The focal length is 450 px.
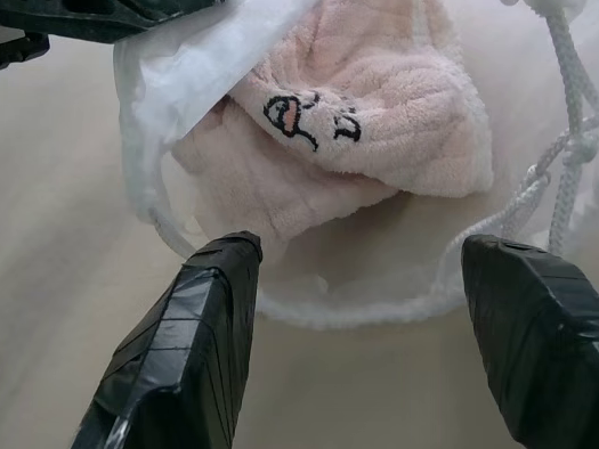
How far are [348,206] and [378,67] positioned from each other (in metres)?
0.048

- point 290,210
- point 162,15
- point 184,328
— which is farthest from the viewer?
point 290,210

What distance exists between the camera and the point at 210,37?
11.3 centimetres

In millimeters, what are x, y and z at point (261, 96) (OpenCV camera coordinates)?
(-11, -39, 137)

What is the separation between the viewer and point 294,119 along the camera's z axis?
0.442 ft

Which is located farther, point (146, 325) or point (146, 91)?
point (146, 91)

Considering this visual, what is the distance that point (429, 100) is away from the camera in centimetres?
13.6

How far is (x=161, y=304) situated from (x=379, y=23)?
133mm

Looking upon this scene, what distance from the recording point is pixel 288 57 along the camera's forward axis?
152 mm

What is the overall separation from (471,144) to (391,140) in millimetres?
26

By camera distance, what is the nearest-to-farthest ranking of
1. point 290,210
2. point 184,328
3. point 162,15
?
1. point 184,328
2. point 162,15
3. point 290,210

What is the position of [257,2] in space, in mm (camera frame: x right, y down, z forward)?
(-11, -57, 113)

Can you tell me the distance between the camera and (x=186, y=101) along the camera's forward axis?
11.4 centimetres

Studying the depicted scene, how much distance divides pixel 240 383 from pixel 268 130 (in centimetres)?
8.4

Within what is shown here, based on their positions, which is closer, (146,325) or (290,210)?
(146,325)

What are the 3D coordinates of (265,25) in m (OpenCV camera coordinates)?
(-0.009, -0.051, 0.113)

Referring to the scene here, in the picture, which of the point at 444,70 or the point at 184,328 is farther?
the point at 444,70

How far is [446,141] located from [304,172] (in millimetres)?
46

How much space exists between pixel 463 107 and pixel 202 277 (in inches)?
4.05

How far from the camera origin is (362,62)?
153 millimetres

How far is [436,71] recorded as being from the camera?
0.145m

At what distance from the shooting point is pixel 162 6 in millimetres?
106

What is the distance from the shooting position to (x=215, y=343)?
63 mm
